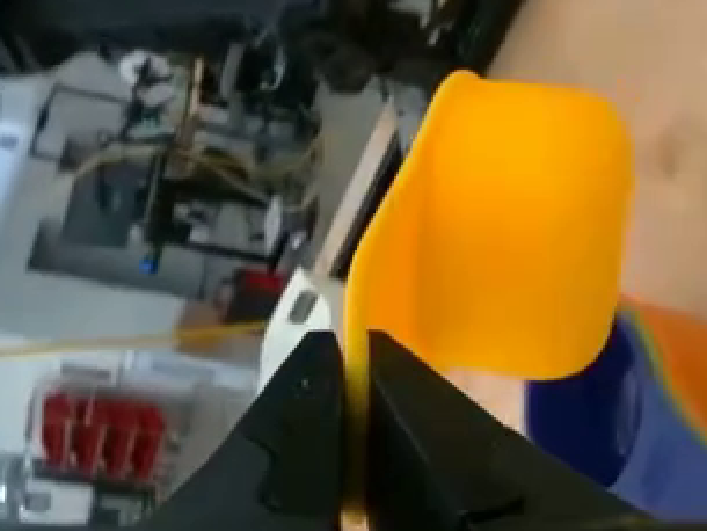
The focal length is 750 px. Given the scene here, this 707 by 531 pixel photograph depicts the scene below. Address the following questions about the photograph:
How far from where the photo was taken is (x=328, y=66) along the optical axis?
56.6cm

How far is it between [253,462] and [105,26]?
56.7cm

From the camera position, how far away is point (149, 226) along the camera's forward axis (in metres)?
4.199

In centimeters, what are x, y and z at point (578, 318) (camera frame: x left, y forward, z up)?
(-3.9, 13.5, -0.9)

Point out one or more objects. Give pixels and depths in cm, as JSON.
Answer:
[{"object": "yellow cup", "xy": [511, 228], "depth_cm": 12.9}]

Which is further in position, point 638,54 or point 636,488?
point 638,54

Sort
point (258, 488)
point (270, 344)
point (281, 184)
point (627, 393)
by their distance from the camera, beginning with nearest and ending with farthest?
point (258, 488) → point (627, 393) → point (270, 344) → point (281, 184)

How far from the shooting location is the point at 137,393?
4.926 metres

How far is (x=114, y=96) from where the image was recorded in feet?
15.460

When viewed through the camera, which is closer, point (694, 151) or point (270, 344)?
point (694, 151)

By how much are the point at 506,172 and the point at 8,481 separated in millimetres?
5290

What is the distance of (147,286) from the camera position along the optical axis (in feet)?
15.310

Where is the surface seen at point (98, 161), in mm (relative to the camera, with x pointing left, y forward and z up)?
(1486, 4238, 606)

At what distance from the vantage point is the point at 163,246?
4355 mm

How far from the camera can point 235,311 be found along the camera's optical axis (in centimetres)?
441.9

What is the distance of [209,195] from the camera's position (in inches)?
171.69

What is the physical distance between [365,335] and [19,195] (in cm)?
503.2

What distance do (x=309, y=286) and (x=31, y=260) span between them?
444.5 centimetres
